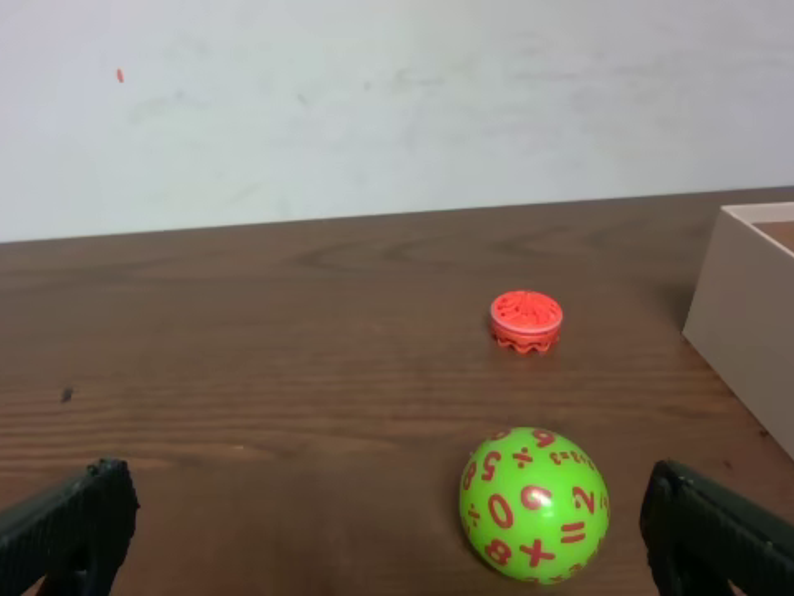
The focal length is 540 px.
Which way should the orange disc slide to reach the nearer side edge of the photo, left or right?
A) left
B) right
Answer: B)
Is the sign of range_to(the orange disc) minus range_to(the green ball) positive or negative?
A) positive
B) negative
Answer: A)
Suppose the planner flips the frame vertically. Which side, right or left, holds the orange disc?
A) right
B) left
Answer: A)
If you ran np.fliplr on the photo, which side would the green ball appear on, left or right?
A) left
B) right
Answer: A)
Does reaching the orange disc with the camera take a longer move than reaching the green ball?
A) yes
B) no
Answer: A)
